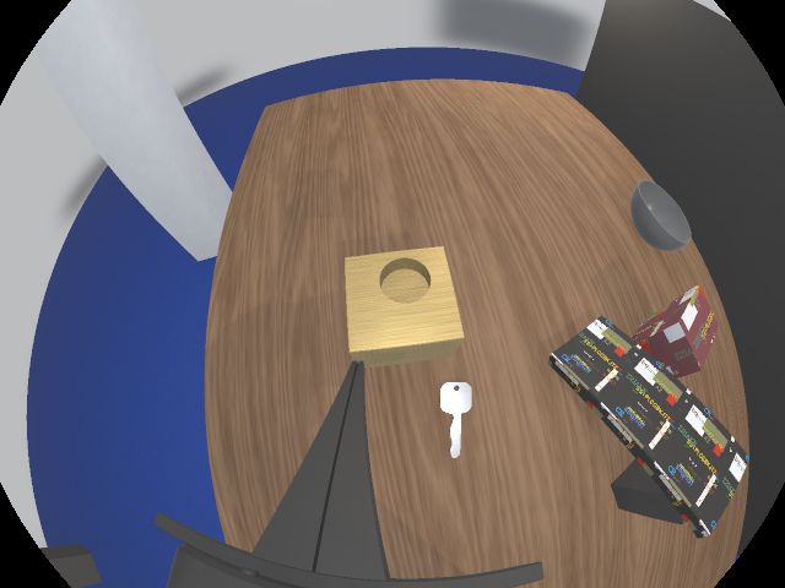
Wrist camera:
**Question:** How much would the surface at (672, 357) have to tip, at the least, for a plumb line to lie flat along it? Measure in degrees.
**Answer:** 0

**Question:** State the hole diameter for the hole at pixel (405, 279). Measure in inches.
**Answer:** 1.2

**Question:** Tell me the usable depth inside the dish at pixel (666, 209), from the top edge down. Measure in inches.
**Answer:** 1.5

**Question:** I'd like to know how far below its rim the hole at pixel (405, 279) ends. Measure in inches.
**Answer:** 0.5

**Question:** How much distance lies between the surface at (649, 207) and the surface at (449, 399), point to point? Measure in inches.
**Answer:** 15.2

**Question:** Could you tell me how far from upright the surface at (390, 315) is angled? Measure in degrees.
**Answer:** 90

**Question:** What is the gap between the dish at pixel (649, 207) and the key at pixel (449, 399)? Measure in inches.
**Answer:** 11.2

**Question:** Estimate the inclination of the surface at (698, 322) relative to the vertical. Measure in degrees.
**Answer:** 90

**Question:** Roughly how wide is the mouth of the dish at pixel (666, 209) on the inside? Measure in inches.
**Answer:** 3.9

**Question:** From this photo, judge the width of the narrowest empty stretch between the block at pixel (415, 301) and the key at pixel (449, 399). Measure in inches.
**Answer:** 0.7

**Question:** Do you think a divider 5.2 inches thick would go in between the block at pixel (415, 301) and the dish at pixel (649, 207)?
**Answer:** Yes

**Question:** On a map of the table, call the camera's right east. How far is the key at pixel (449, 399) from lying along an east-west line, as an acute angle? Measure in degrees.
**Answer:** 87

